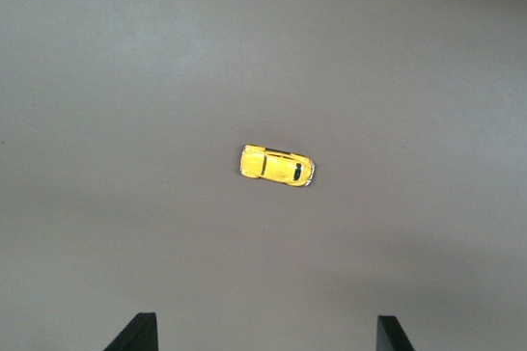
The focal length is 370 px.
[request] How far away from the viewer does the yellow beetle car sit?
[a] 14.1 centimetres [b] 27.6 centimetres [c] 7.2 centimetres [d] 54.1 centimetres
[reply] d
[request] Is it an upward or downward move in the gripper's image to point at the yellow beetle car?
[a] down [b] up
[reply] b
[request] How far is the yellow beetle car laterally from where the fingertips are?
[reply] 0.9 centimetres right
